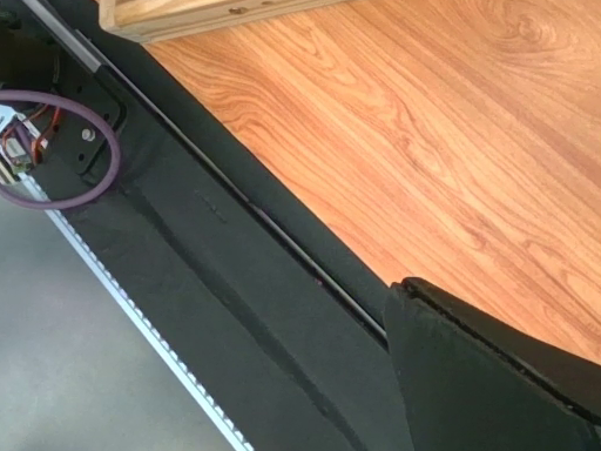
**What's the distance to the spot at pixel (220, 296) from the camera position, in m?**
~0.538 m

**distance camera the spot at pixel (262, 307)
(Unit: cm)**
~52.1 cm

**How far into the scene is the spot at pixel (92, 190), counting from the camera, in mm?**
~584 mm

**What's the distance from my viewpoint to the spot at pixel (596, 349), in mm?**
~433 mm

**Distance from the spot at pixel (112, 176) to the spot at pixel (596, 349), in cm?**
~34.9 cm

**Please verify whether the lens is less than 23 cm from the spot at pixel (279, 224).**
no

